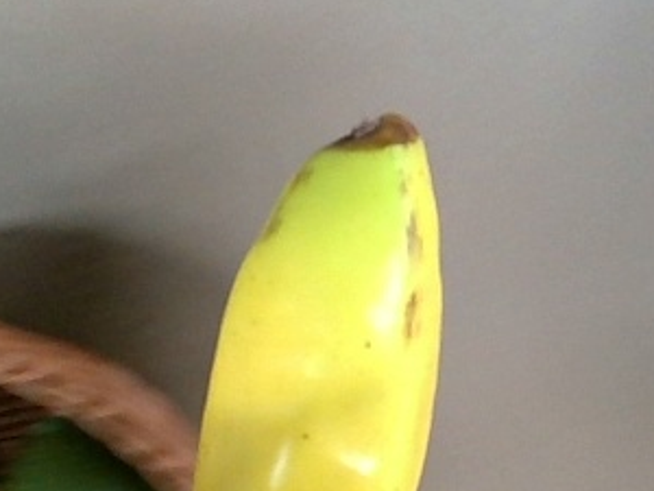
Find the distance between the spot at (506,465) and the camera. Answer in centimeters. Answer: 34.4
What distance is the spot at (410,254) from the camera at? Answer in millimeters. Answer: 124
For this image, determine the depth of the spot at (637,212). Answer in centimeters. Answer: 31.3
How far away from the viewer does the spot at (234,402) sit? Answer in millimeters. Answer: 126
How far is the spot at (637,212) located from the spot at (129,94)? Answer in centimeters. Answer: 18.9
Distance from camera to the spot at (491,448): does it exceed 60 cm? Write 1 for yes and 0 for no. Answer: 0
